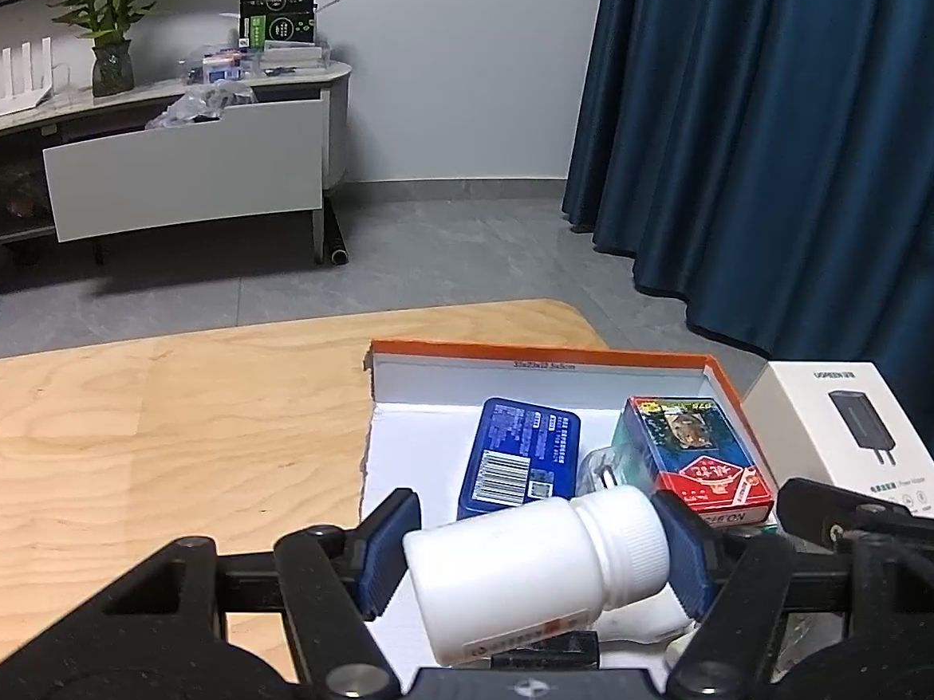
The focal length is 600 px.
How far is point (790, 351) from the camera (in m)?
1.16
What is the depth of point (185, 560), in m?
0.08
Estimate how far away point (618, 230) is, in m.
1.55
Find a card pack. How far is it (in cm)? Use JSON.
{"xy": [690, 452], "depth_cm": 29.2}
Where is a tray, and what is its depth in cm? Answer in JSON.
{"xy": [538, 355], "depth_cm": 36.2}
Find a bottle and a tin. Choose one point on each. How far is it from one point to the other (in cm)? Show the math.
Bottle: at (538, 576), depth ≈ 11.4 cm
Tin: at (518, 456), depth ≈ 29.3 cm
Difference in the image plane ≈ 1.0 cm
Depth difference = 29.3 - 11.4 = 17.9 cm
Distance = sqrt(difference in the image plane^2 + depth difference^2) = sqrt(1.0^2 + 17.9^2) = 17.9 cm
